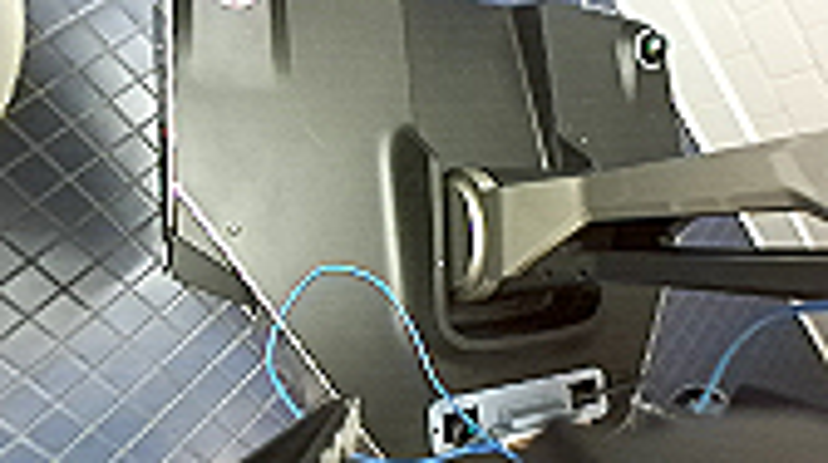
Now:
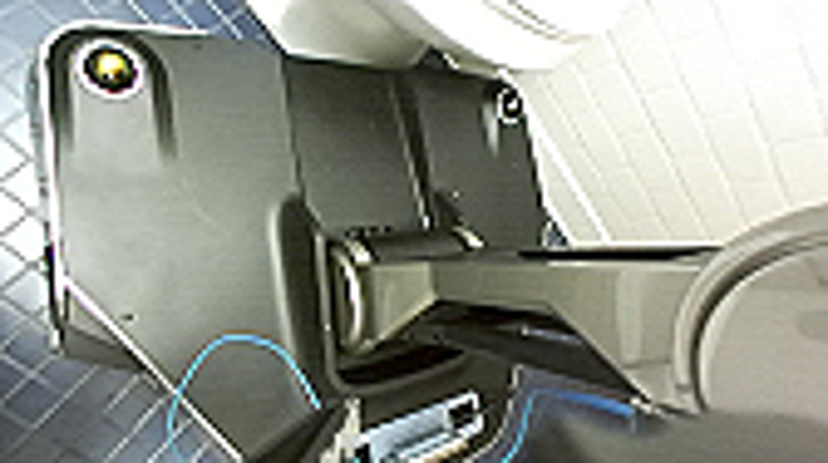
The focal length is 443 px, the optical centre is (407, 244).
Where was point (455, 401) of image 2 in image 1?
[577, 375]
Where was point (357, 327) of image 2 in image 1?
[476, 263]
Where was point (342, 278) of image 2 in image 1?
[459, 208]
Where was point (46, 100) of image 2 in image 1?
[170, 5]
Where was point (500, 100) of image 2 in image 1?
[638, 43]
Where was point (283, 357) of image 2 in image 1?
[387, 293]
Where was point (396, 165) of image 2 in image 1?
[517, 108]
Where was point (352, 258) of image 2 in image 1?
[474, 184]
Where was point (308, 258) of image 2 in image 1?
[421, 189]
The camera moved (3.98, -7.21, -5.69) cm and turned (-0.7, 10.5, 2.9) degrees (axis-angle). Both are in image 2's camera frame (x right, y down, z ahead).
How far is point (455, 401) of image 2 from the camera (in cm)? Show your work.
Same point in image 1: (577, 375)
Lens distortion: small
With the camera's turn undone = (577, 375) rotated by (0.7, -10.5, -2.9) degrees = (494, 356)
Shift in y = 356 - 401 = -45 px
Pixels from centre = 356 - 244 = 112 px
Depth = (focal length * move down - pixels from centre * move ahead) / shift = (443 * (-7.21) - 112 * (-5.69)) / (-45) = (-3194.03 - (-637.28)) / (-45) = -2556.75 / (-45) = 56.8 cm
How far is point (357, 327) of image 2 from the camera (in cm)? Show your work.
Same point in image 1: (476, 263)
Lens distortion: small
With the camera's turn undone = (476, 263) rotated by (0.7, -10.5, -2.9) degrees = (395, 256)
Shift in y = 256 - 327 = -71 px
Pixels from centre = 256 - 244 = 12 px
Depth = (focal length * move down - pixels from centre * move ahead) / shift = (443 * (-7.21) - 12 * (-5.69)) / (-71) = (-3194.03 - (-68.28)) / (-71) = -3125.75 / (-71) = 44.0 cm
